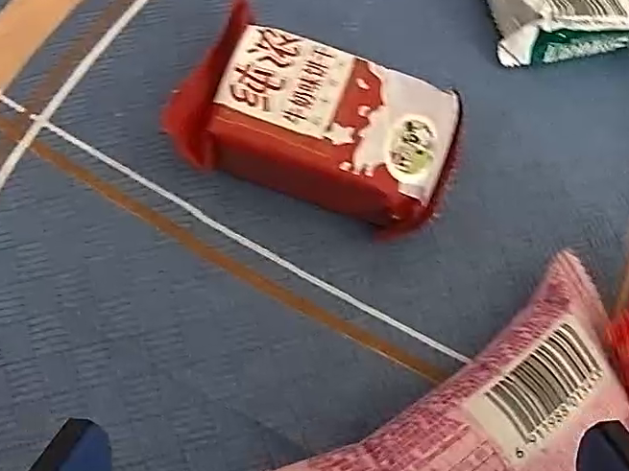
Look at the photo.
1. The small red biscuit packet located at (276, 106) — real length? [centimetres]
Maybe 7.4cm.
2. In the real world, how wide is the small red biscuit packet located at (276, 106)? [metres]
I'd say 0.043m.
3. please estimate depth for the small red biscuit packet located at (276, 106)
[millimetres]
Roughly 151mm from the viewpoint.
